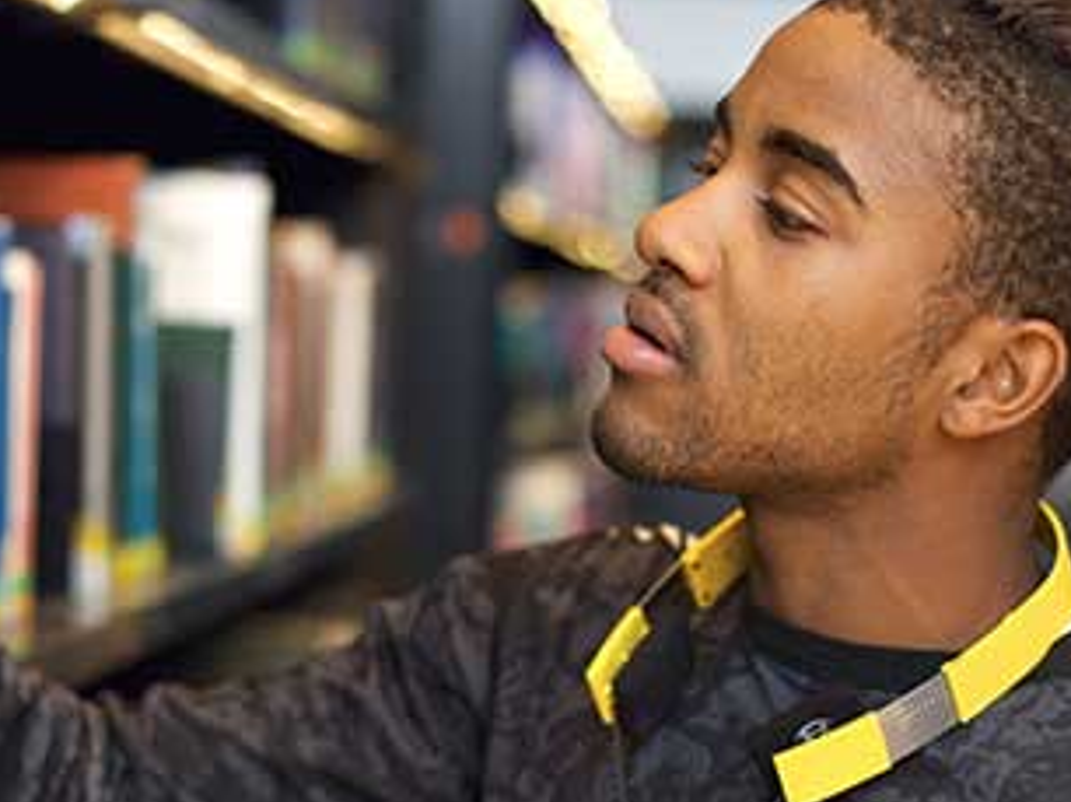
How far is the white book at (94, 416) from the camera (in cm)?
183.9
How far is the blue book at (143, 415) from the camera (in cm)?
194.6
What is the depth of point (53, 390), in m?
1.791
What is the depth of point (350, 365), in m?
2.793
